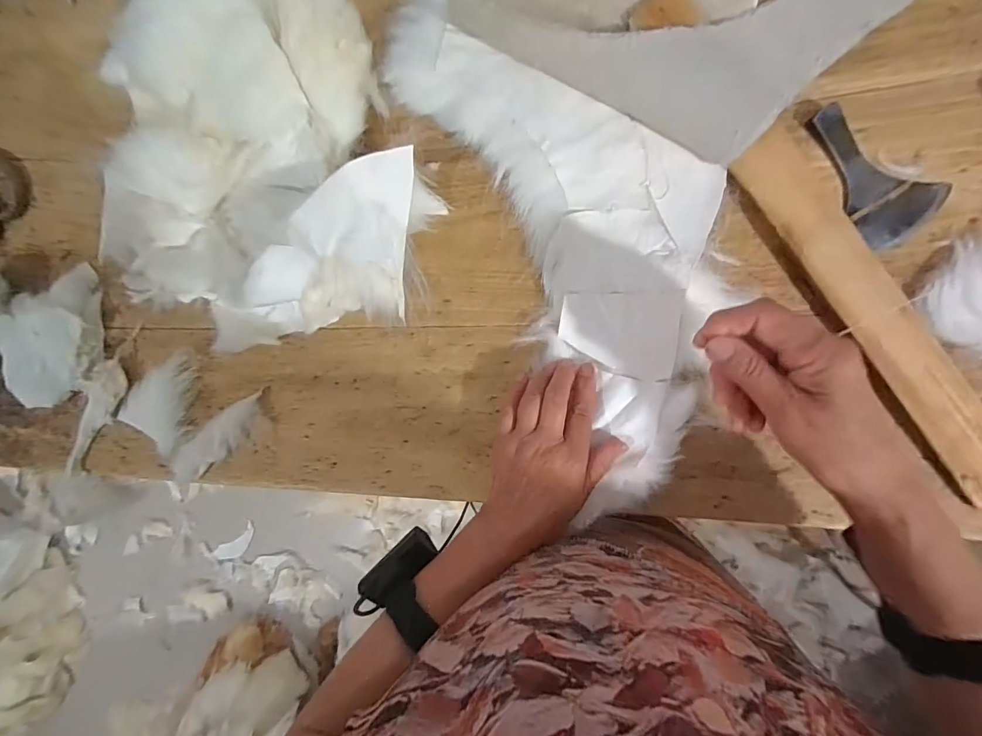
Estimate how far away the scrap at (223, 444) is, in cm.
42.7
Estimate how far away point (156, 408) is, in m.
0.423
